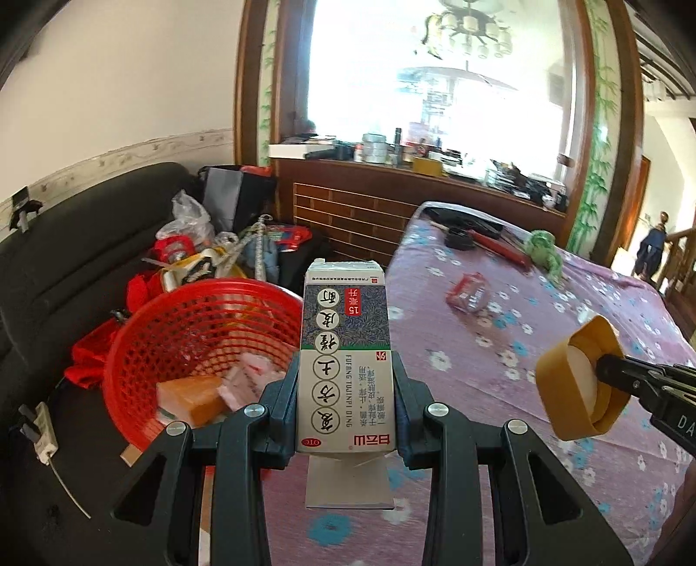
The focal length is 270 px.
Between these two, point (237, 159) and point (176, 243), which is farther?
point (237, 159)

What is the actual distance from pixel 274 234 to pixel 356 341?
98.0cm

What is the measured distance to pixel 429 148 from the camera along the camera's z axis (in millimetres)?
865

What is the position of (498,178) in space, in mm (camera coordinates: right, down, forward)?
(533, -391, 771)

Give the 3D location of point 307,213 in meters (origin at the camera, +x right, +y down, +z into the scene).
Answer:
(-0.171, -0.331, 1.128)

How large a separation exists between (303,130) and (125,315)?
1092 millimetres

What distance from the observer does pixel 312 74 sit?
98.6 centimetres

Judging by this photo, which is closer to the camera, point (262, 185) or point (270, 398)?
point (270, 398)

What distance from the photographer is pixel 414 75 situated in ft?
2.665

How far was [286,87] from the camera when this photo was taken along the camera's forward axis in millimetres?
934

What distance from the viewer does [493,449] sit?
0.062 meters

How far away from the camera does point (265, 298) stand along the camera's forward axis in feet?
0.901

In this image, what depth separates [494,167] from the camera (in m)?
0.787

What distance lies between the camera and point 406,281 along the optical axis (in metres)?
0.372

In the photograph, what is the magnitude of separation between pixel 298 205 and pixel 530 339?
1060mm

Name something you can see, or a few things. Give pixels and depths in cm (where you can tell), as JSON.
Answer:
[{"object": "tall grey-and-white printed cardboard carton", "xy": [346, 362], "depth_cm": 9.6}, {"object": "red plastic mesh basket", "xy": [192, 344]}]

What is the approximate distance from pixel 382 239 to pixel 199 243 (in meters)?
0.671

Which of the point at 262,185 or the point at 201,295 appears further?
the point at 262,185
